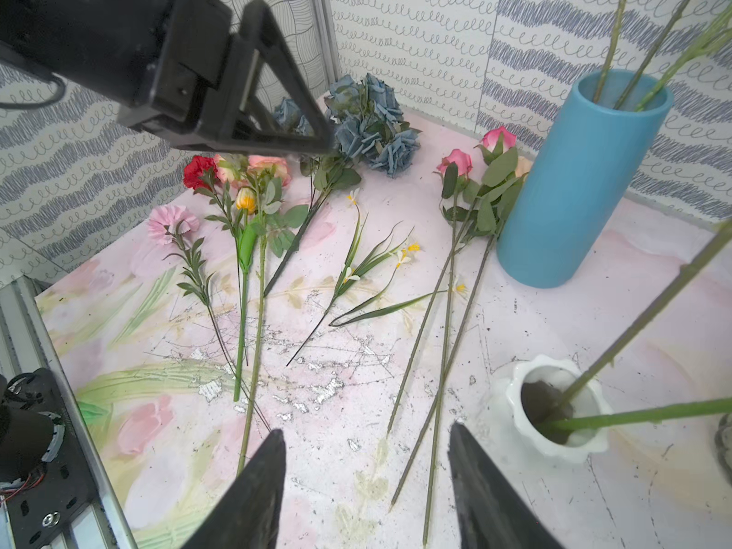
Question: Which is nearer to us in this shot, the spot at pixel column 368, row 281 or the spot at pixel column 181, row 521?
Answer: the spot at pixel column 181, row 521

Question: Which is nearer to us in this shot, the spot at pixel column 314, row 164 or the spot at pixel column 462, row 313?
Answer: the spot at pixel column 462, row 313

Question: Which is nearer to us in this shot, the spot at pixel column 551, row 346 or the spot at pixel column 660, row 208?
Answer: the spot at pixel column 551, row 346

